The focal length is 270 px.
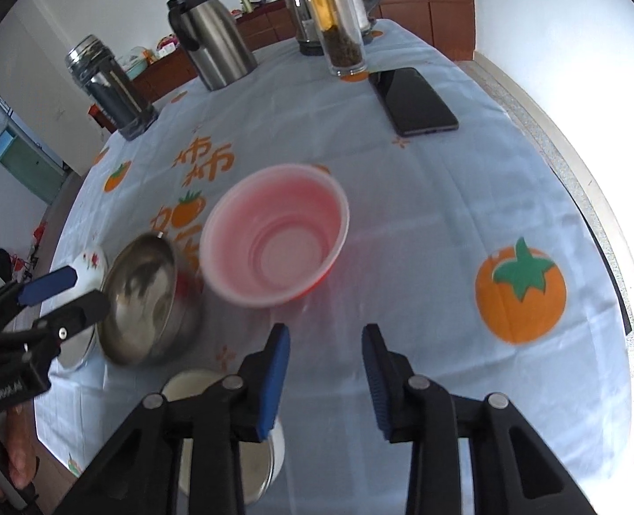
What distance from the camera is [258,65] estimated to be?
0.49 m

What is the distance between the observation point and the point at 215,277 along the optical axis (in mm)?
185

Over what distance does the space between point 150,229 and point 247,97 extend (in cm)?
28.2

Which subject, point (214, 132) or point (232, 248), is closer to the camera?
point (232, 248)

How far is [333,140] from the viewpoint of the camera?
0.947 ft

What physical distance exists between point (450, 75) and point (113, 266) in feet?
1.67

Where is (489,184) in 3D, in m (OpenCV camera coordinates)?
(0.161, -0.069, 0.210)

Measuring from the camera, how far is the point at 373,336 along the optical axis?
0.343ft

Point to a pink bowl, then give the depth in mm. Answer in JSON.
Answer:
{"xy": [276, 236], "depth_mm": 247}

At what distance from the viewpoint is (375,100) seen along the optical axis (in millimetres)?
307

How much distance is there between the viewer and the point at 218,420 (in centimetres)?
6.0

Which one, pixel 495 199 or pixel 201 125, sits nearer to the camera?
pixel 495 199

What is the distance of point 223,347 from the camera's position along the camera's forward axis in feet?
0.70

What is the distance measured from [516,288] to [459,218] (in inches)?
3.00

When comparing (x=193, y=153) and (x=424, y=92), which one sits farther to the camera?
(x=193, y=153)

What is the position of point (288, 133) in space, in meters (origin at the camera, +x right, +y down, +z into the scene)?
(-0.037, -0.158, 0.318)

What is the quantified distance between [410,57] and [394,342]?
0.45m

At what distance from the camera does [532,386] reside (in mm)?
131
